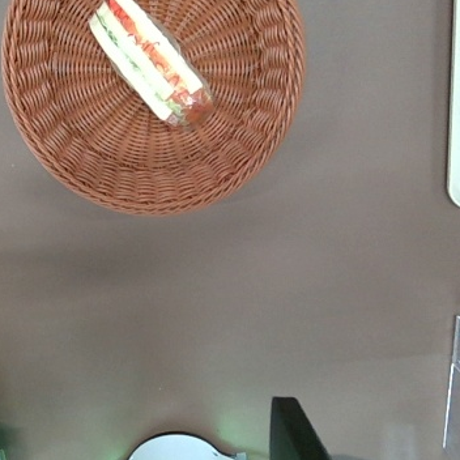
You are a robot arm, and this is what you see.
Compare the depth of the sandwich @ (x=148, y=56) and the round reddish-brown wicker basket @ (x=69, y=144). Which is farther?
It would be the round reddish-brown wicker basket.
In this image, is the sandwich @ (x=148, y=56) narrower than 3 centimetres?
no
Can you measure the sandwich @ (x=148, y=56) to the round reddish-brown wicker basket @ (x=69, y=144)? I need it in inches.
~6 inches
